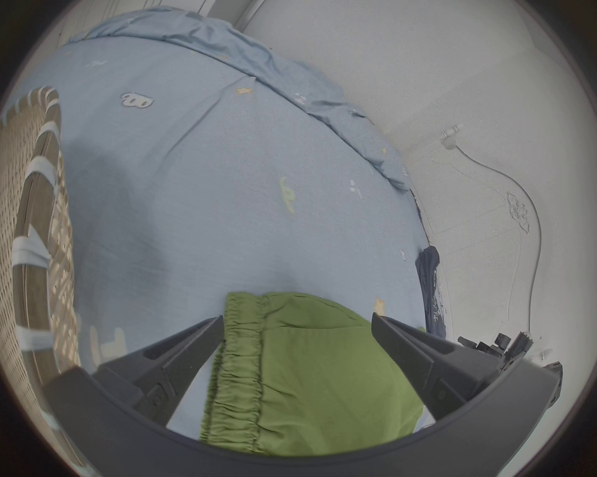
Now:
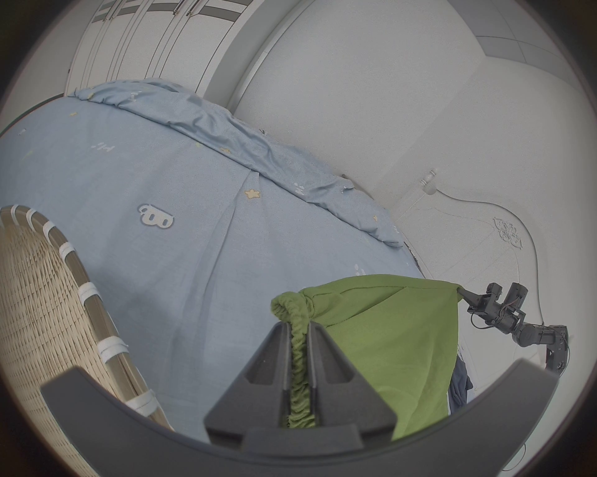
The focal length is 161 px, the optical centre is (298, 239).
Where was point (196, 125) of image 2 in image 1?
[192, 36]
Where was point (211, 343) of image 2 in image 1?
[159, 201]
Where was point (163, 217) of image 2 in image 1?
[143, 100]
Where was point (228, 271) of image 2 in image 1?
[198, 142]
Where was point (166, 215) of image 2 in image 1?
[146, 99]
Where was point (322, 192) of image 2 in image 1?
[326, 107]
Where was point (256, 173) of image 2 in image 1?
[253, 77]
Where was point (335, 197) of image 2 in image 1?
[340, 115]
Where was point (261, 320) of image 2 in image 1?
[222, 191]
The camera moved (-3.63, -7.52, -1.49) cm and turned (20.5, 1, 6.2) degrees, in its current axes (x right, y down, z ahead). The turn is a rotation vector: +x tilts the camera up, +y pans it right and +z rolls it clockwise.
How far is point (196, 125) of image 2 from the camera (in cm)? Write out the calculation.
Match in image 1: (192, 36)
Lens distortion: too large to triangulate
Estimated depth ≈ 33.7 cm
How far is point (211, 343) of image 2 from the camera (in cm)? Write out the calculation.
Match in image 1: (159, 201)
Lens distortion: too large to triangulate
Estimated depth ≈ 11.9 cm
